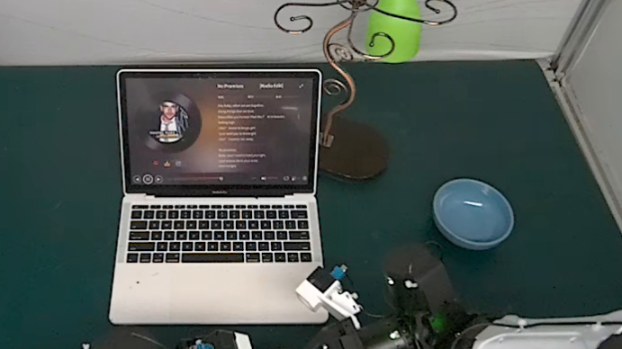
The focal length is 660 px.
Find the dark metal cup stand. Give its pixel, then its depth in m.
(352, 150), 1.073 m
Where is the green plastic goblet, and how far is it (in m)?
(394, 28), 0.969 m
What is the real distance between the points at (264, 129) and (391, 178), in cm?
24.3
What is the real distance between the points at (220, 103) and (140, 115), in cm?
12.3
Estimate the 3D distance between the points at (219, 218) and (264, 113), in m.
0.176
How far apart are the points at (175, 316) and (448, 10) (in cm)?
55.1
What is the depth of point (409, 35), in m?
0.991
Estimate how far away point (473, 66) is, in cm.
125.4
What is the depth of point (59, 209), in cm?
103.6
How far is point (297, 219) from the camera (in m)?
1.017
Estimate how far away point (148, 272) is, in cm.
95.9
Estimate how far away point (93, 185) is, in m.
1.051
